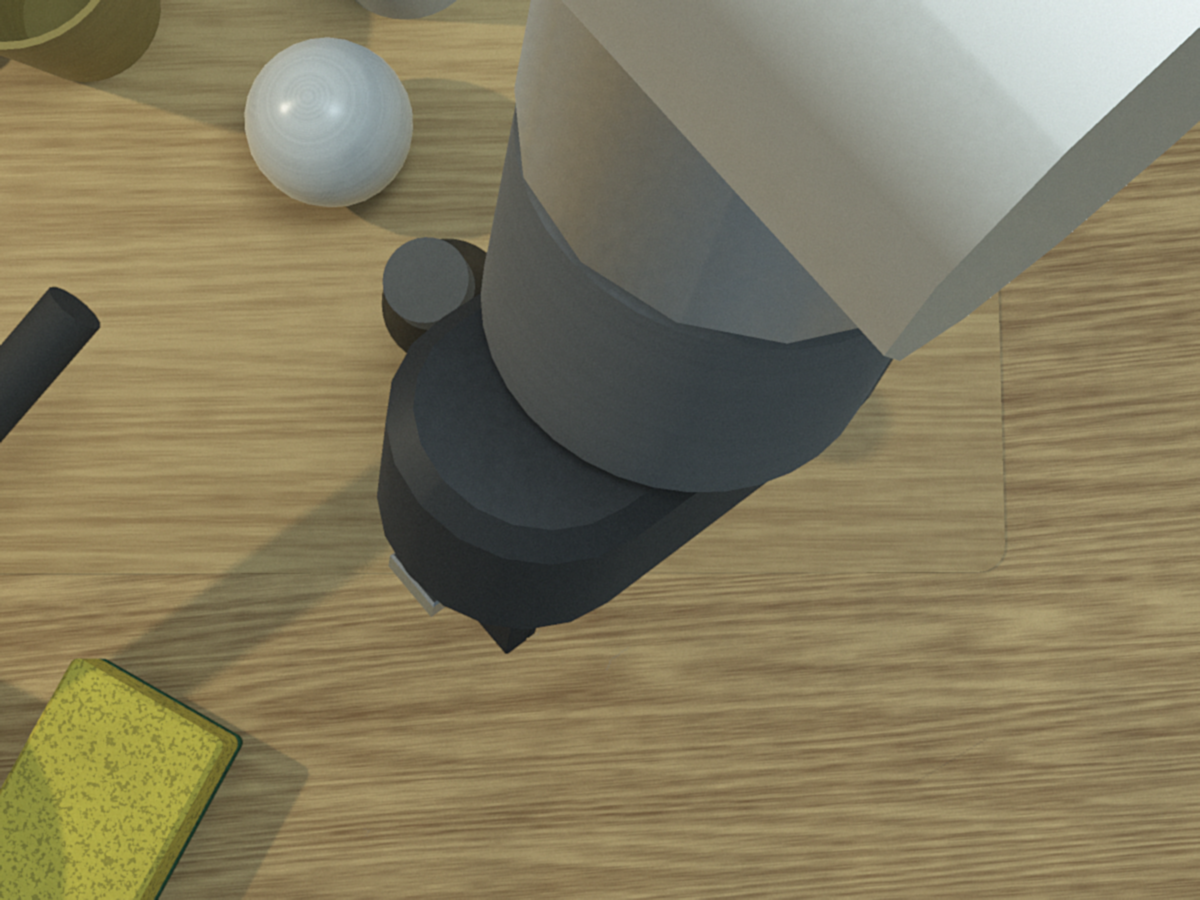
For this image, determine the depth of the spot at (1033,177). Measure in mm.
Around 155 mm
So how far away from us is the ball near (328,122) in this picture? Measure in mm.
Around 651 mm
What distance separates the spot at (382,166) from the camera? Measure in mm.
Around 669 mm
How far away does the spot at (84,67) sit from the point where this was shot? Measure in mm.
Around 703 mm
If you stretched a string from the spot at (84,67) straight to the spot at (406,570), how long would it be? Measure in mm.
Around 467 mm
